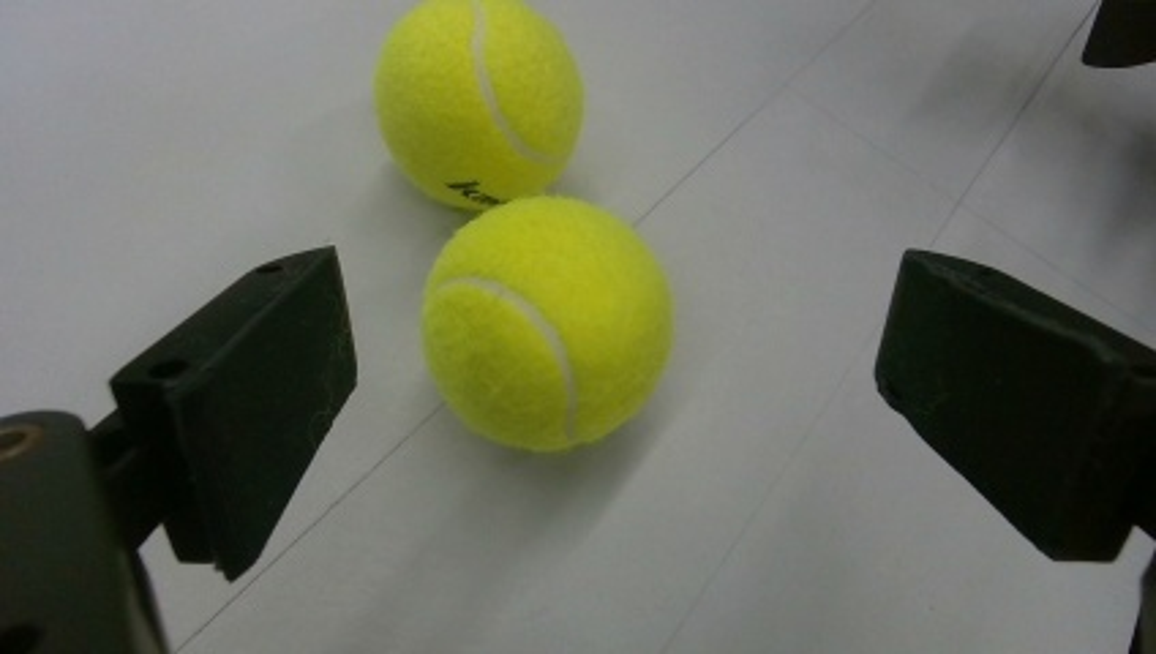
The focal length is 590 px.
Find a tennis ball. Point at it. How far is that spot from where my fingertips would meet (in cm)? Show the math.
Where the fingertips would meet: at (603, 301), depth ≈ 10.8 cm
Tennis ball: at (546, 312), depth ≈ 12.9 cm
Ahead = object depth - fingertip depth = 12.9 - 10.8 = 2.1 cm
Right of the fingertips ≈ -1.1 cm
Down from the fingertips ≈ 0.1 cm
Distance = √(ahead² + right² + down²) = √(2.1² + (-1.1)² + 0.1²) = 2.4 cm
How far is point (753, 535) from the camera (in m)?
0.18
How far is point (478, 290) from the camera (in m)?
0.13
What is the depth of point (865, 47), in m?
0.29
